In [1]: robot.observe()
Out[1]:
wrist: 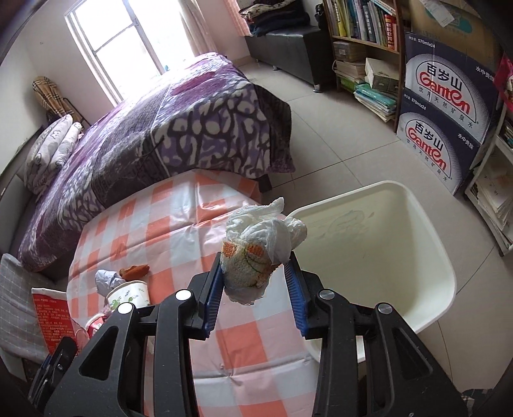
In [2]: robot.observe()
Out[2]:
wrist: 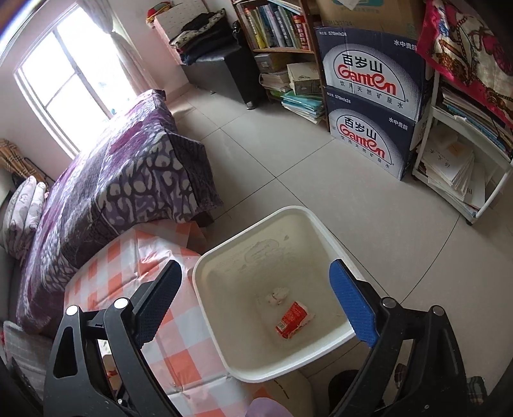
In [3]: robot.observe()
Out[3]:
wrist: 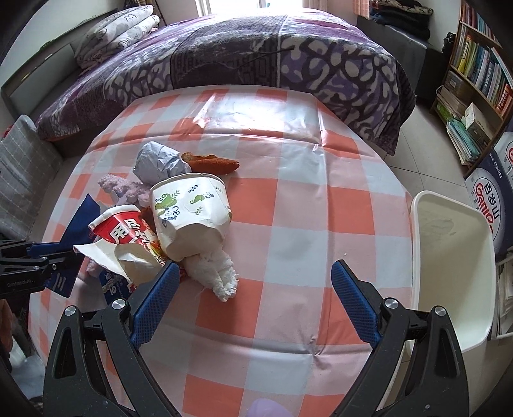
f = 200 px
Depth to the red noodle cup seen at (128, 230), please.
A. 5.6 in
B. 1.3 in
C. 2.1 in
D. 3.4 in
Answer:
A
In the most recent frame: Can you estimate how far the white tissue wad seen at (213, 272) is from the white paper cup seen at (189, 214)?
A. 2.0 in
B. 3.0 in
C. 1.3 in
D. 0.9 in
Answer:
A
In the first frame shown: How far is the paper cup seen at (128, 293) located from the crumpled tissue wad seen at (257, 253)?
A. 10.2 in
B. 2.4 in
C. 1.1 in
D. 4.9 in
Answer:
A
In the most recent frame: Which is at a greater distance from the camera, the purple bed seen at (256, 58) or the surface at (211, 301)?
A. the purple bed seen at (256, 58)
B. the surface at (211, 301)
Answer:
A
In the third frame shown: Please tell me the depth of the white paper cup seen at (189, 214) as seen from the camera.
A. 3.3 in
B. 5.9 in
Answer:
B
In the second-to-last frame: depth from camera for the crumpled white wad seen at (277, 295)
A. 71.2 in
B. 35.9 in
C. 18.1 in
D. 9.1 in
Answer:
C
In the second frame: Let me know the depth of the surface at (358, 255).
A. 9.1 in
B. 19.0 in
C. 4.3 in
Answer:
B
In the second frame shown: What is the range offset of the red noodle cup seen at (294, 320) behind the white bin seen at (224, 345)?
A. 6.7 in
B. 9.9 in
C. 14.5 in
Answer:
A
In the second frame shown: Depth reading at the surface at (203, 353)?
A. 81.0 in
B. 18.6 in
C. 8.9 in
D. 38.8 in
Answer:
C
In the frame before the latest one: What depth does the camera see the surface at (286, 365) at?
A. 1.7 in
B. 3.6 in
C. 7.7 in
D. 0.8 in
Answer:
C
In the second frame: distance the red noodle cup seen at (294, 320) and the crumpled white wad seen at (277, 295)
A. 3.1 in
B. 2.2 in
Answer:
A
